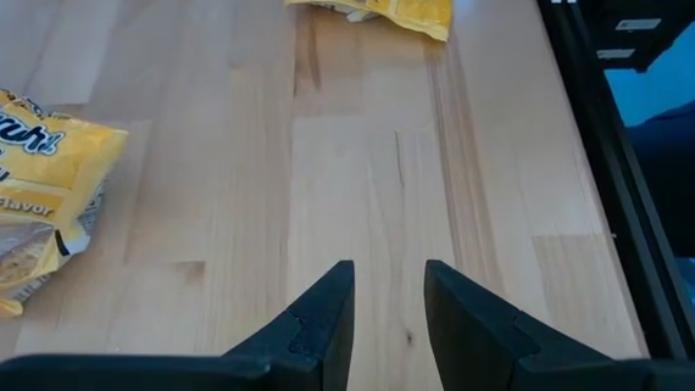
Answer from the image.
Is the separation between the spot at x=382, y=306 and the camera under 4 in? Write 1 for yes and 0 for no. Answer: 0
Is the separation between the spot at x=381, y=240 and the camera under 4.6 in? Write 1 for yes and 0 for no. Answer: 0
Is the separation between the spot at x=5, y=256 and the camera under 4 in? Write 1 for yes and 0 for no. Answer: 0
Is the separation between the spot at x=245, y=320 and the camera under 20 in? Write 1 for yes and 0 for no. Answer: 1
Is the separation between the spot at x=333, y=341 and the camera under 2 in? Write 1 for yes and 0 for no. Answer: 0
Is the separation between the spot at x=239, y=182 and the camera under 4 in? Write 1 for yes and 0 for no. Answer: 0
